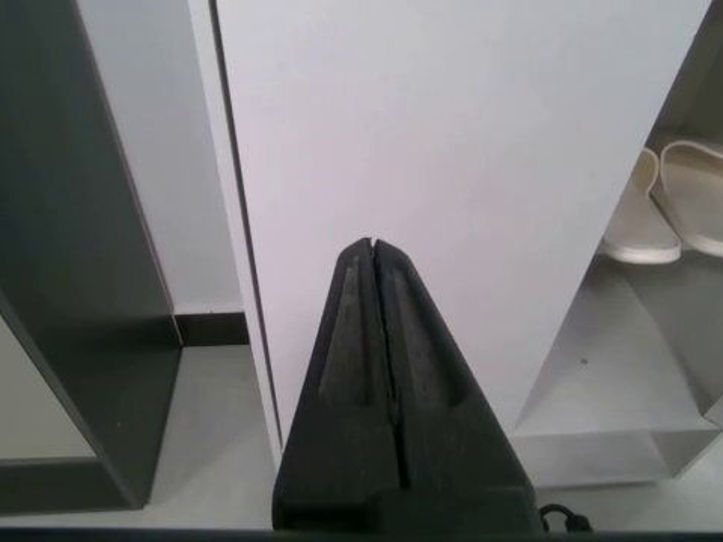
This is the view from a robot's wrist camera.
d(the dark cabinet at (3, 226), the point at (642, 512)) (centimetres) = 73.7
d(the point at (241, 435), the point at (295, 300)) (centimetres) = 37.6
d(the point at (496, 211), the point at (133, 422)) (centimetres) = 47.1
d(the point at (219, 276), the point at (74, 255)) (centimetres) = 25.9
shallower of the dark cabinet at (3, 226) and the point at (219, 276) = dark cabinet at (3, 226)
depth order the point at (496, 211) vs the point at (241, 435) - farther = point at (241, 435)
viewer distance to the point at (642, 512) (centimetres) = 61.2
